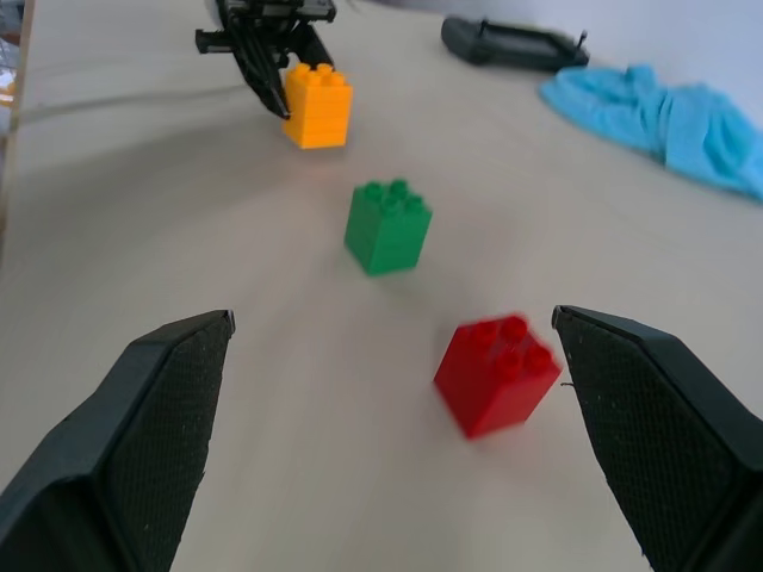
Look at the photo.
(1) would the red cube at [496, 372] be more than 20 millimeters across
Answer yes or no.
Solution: Yes.
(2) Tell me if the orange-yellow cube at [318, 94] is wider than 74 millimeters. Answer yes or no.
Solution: No.
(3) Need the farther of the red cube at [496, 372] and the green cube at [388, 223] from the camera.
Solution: The green cube.
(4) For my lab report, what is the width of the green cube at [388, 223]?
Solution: Roughly 44 millimeters.
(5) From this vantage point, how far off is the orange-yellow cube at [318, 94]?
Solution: Roughly 312 millimeters.
